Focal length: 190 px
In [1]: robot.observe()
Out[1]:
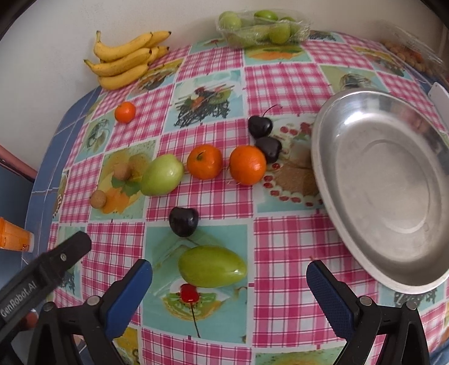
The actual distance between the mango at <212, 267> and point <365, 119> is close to 24.3 cm.
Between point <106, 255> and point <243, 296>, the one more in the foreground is point <243, 296>.
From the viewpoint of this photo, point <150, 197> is 21.3 cm away.
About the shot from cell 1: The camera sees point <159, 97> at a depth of 29.5 cm.
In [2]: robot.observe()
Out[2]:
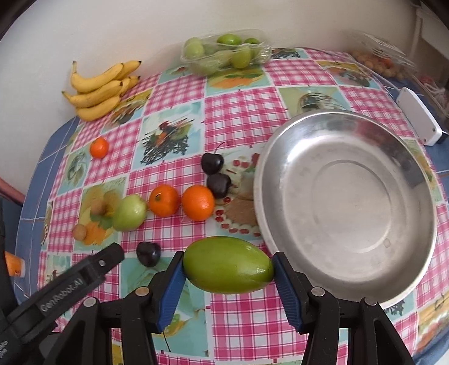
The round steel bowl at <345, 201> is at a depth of 17.8 cm.
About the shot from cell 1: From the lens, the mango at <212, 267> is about 13.2 cm away.
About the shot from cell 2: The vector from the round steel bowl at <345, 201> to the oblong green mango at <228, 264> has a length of 16.0 cm.
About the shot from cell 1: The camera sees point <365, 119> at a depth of 17.7 cm.
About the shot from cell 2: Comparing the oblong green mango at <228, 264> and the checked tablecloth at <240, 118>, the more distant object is the checked tablecloth.
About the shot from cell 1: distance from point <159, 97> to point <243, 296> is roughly 32.2 cm
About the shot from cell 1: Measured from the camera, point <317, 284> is 8.0 cm away.
